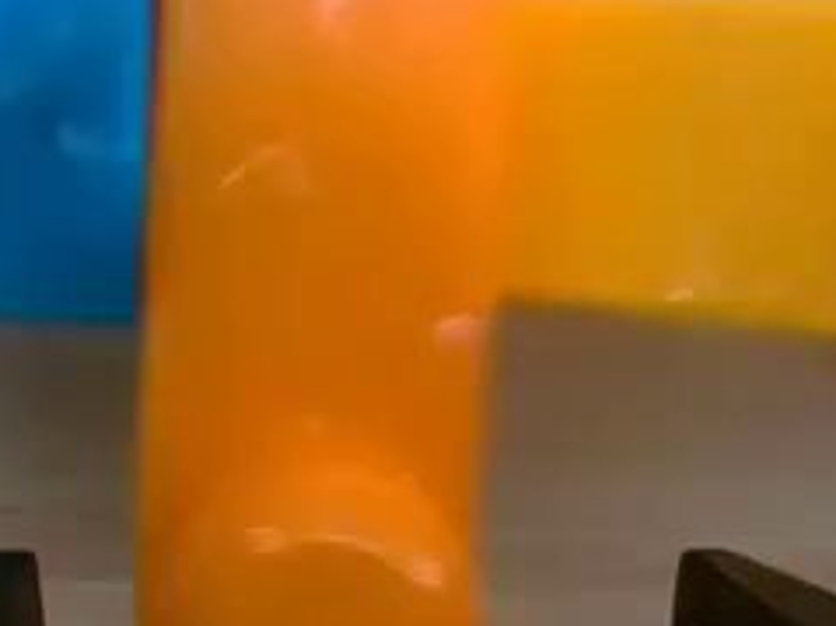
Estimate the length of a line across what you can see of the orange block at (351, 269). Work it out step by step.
Real span ≈ 2.8 cm
Opposite edges: (150, 261), (492, 276)
Span in the image = √((492 − 150)² + (276 − 261)²) = 342 px
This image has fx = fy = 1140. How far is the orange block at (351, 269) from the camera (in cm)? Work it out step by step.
Distance = focal length × real span ÷ span in the image = 1140 × 2.8 ÷ 342 = 9.3 cm
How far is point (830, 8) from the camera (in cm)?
9.5
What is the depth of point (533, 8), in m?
0.10
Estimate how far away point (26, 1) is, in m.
0.08
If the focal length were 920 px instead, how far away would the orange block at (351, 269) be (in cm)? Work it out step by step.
Distance = focal length × real span ÷ span in the image = 920 × 2.8 ÷ 342 = 7.5 cm
